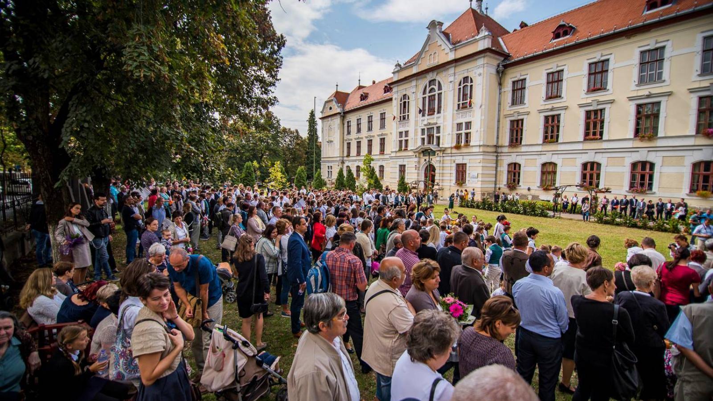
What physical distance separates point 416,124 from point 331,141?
19.9m

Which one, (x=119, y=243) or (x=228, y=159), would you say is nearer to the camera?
(x=119, y=243)

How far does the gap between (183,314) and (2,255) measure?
525 centimetres

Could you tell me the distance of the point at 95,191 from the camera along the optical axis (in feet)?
35.6

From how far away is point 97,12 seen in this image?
6285mm

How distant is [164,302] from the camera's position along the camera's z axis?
2582mm

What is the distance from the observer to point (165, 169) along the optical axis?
303 inches

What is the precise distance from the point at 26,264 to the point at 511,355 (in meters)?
12.3

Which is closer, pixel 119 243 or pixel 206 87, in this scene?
pixel 206 87

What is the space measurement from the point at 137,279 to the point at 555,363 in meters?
4.30

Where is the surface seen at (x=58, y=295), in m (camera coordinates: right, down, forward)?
(-3.71, 1.18, 3.86)

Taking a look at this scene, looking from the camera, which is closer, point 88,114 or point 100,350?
point 100,350

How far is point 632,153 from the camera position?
21766mm

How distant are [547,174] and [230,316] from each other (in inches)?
1095

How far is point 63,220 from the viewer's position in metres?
6.28

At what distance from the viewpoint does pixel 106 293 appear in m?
3.30

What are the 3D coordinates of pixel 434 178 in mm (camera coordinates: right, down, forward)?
(8466, -2340, 33594)

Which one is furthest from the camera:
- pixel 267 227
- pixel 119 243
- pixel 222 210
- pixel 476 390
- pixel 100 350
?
pixel 119 243

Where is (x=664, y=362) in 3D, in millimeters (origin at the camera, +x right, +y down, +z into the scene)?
(3573, 1881, 3604)

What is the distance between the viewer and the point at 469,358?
8.92ft

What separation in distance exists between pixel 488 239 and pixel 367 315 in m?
4.85

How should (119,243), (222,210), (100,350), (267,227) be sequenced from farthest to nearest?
(119,243), (222,210), (267,227), (100,350)

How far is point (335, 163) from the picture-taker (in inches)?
2026
